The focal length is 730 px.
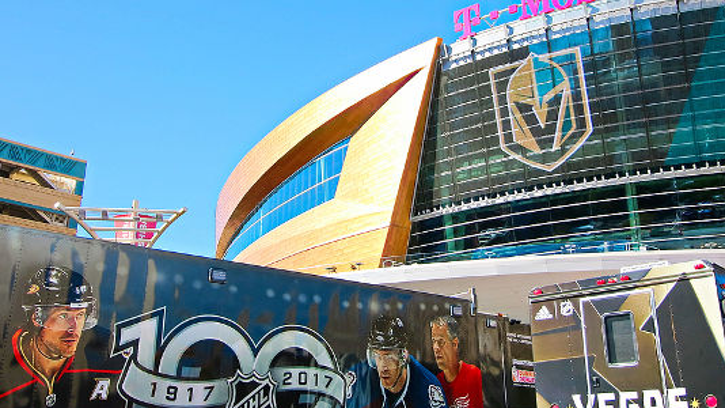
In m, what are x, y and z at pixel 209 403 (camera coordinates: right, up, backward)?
(-1.80, -2.35, -8.82)

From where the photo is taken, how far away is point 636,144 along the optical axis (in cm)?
3805

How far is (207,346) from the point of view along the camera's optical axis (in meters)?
8.94

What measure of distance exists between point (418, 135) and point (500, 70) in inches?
252

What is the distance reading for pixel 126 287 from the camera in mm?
8502

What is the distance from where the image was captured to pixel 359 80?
159 feet

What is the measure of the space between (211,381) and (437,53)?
3755 centimetres

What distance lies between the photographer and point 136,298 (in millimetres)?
8543

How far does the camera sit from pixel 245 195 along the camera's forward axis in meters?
61.2

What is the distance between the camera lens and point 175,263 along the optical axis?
351 inches

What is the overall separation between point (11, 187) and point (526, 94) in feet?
126

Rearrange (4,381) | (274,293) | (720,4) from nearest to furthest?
1. (4,381)
2. (274,293)
3. (720,4)

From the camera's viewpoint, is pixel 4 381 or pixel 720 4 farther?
pixel 720 4

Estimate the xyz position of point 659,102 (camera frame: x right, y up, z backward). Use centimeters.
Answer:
(1567, 534, -3780)

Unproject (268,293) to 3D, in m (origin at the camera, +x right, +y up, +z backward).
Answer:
(-1.23, -1.16, -9.64)

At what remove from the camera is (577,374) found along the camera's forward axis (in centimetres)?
842

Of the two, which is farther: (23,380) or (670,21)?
(670,21)

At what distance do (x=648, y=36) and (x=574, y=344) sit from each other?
33994 millimetres

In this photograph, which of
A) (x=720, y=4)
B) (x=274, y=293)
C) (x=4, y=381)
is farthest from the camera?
(x=720, y=4)

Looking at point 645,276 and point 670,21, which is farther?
point 670,21

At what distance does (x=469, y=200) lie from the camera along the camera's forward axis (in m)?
42.6

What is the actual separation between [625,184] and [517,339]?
27585 millimetres

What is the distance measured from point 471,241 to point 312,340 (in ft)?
108
